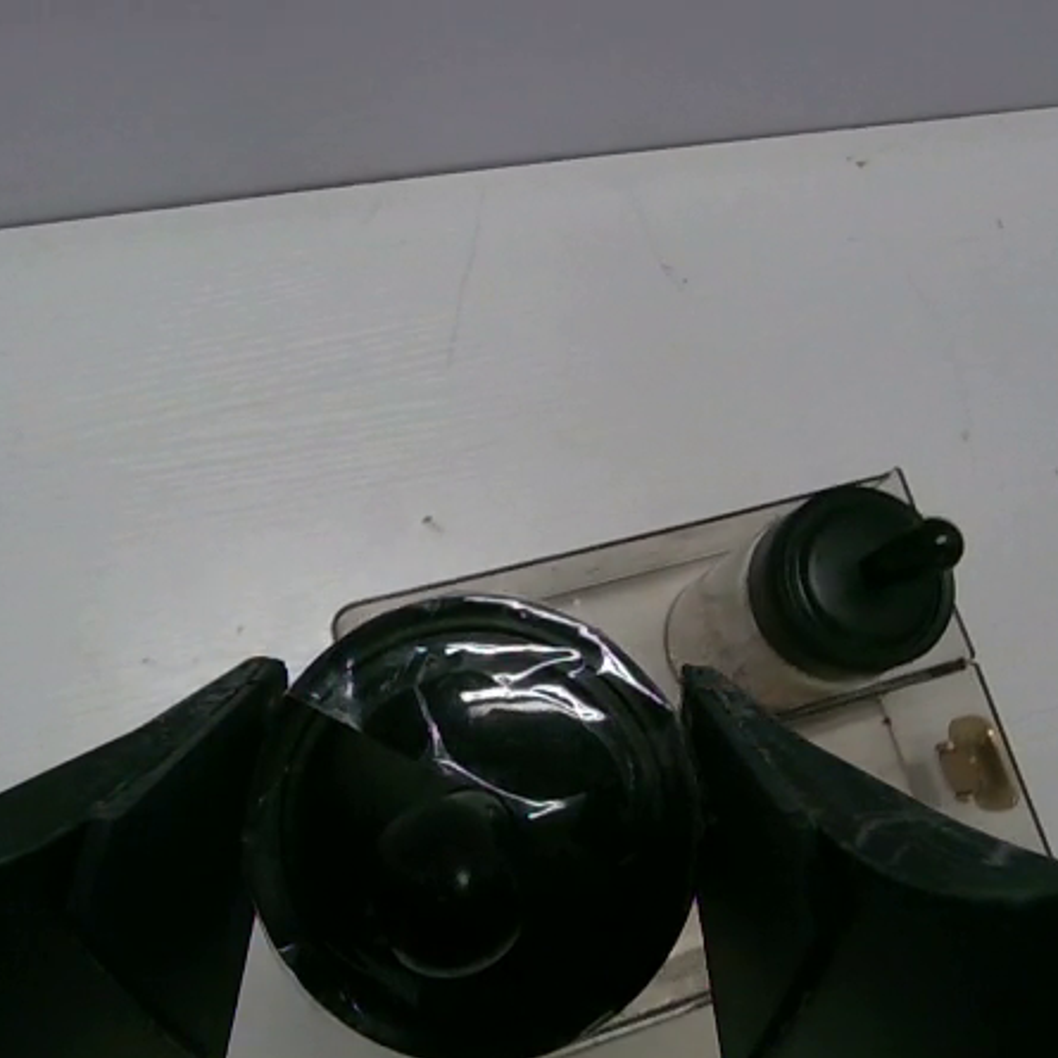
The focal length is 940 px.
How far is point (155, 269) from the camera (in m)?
0.406
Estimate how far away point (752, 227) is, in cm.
46.4
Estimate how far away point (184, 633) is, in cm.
36.7
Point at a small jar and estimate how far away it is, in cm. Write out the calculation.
Location: (835, 595)
Opposite edges: (769, 527), (867, 679)
Size in the image = √((867 - 769)² + (679 - 527)²) = 181 px
Real size ≈ 5.7 cm
Distance from the camera = focal length · real size / size in the image = 940 · 5.7 / 181 = 29.6 cm
